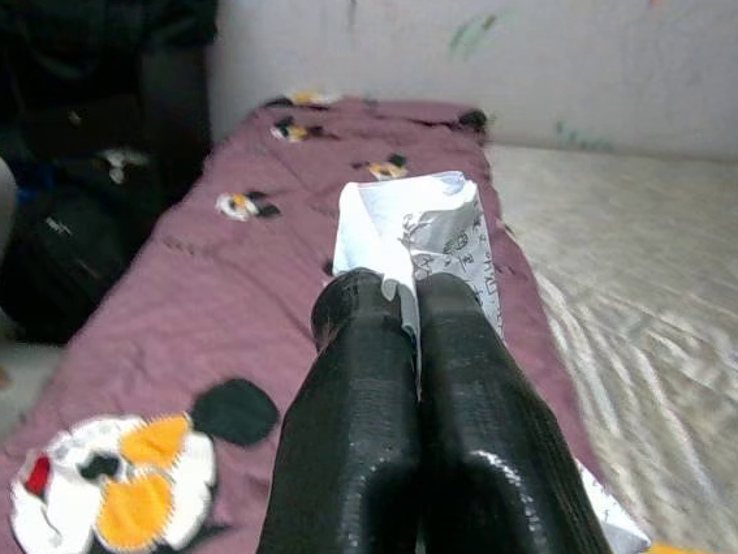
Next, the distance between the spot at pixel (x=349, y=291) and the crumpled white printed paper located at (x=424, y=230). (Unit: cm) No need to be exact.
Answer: 4 cm or so.
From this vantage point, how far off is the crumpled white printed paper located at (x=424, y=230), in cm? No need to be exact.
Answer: About 12 cm from the camera.
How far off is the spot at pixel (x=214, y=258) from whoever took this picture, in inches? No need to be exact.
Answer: The depth is 32 in.
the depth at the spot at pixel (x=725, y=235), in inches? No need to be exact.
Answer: Looks like 40 in.
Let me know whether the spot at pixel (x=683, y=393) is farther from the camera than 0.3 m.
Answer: yes
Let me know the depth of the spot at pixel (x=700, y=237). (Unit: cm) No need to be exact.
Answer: The camera is 101 cm from the spot at pixel (x=700, y=237).
